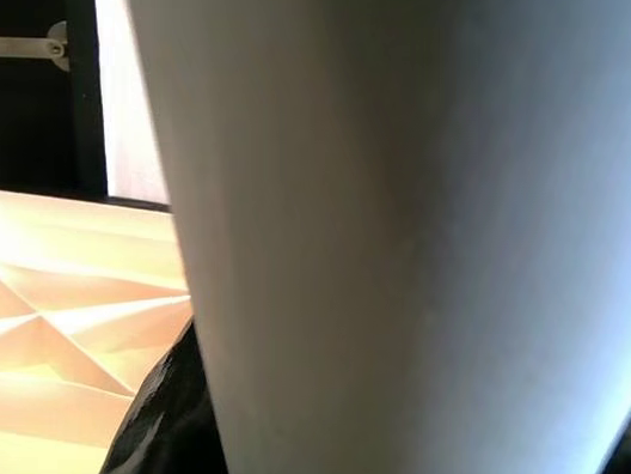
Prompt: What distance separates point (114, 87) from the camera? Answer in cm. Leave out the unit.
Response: 55.0

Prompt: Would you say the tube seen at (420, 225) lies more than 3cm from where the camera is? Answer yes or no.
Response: Yes

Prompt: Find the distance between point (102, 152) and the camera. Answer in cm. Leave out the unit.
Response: 57.2

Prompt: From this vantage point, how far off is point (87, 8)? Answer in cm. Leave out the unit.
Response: 51.4

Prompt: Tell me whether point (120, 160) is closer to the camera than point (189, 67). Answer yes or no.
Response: No

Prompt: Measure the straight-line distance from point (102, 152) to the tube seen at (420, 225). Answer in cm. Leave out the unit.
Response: 59.8

